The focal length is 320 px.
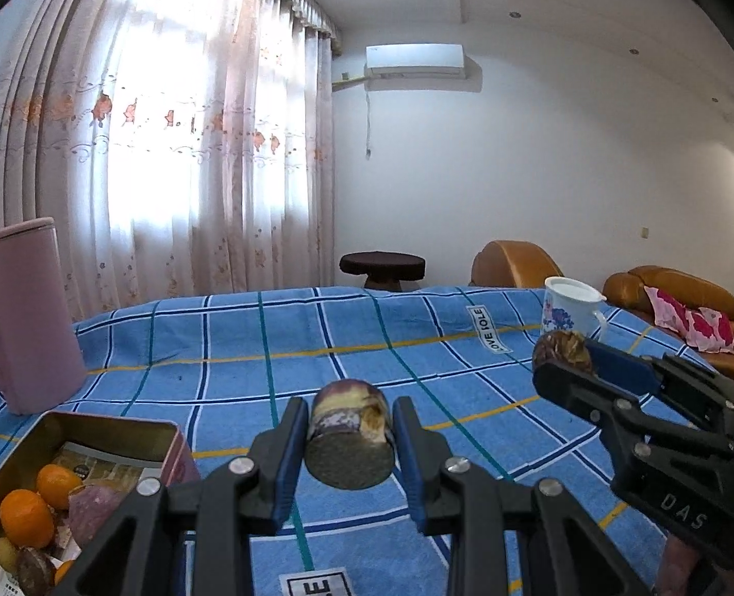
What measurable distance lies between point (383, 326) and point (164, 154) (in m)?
1.165

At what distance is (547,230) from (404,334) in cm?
241.4

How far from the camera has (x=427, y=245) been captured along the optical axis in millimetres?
2542

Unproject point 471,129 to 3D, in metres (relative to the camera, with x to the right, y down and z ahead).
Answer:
(0.860, -1.386, 2.203)

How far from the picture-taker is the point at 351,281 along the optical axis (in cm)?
264.7

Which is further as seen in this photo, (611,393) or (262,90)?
(262,90)

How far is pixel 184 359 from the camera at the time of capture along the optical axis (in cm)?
33.5

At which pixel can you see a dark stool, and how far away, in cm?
[382,268], 209.1 cm

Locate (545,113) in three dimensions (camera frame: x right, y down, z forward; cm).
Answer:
(149.7, -157.4, 199.8)

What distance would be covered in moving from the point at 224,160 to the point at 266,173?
473 millimetres

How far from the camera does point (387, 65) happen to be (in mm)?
2061

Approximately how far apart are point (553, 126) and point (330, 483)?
2.908 meters

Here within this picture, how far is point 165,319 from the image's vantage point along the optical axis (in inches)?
14.21

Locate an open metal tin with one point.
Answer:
(121,429)

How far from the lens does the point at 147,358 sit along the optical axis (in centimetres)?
32.7

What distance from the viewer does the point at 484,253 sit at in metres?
1.822

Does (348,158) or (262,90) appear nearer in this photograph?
(262,90)

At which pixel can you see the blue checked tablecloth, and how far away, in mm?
(410, 365), 367 mm

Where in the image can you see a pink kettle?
(14, 319)

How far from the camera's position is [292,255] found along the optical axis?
2092 mm

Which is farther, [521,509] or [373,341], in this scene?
[373,341]
